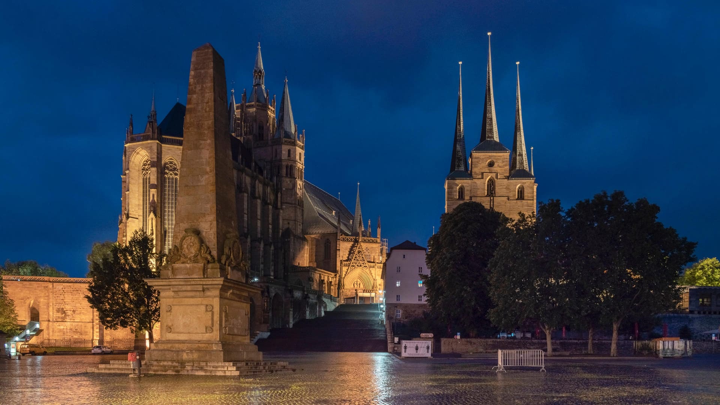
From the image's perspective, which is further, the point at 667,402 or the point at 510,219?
the point at 510,219

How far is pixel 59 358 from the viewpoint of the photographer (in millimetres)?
43406

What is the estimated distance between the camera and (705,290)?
7912cm

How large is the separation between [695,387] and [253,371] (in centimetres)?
1091

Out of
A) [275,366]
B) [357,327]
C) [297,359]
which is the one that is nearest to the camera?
[275,366]

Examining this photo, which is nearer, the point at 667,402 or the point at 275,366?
the point at 667,402

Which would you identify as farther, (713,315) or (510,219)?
(713,315)

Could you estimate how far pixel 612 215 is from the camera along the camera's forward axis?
138 feet

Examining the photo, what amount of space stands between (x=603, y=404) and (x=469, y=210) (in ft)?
131

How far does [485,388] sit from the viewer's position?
1784 centimetres

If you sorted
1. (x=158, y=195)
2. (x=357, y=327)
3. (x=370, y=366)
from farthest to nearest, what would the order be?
1. (x=158, y=195)
2. (x=357, y=327)
3. (x=370, y=366)

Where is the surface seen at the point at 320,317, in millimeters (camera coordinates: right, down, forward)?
(-3716, 10936, 73938)

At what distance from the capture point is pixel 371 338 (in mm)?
56406

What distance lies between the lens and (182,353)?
19.4 metres

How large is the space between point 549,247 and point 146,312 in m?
24.3

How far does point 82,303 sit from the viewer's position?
67.5 m

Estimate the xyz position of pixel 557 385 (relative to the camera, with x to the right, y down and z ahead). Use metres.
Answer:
(4.76, 4.41, 18.77)

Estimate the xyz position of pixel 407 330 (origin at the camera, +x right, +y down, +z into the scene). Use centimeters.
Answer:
(386, 1041, 6341)

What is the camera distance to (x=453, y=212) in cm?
5534

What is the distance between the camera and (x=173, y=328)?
19516mm

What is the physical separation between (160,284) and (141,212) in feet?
193

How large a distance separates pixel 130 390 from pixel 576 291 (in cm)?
2955

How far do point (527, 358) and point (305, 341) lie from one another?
29.6 metres
